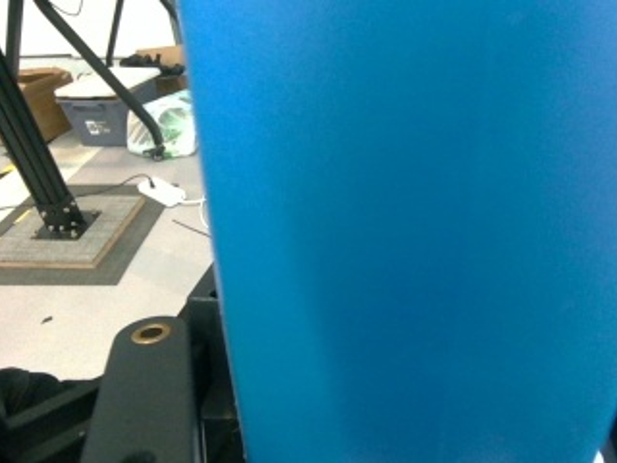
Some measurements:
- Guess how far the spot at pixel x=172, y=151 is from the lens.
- 2.241 meters.
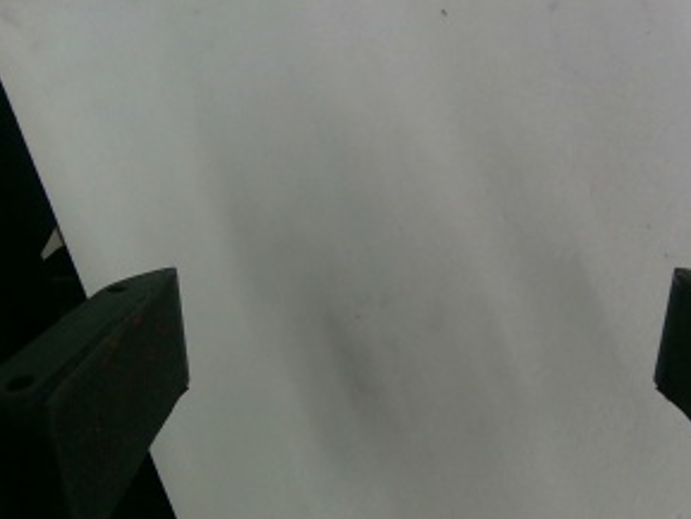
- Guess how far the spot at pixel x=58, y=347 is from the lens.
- 0.069 meters.
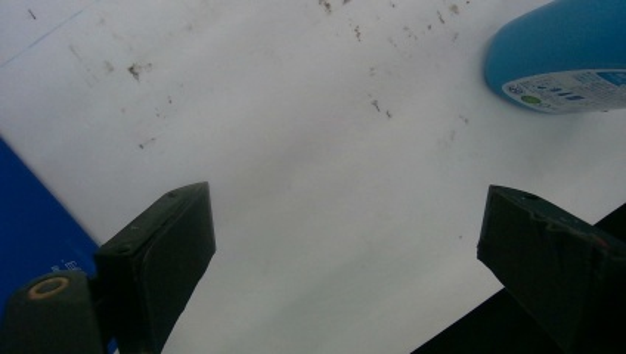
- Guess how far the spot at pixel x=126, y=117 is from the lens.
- 0.185 meters.
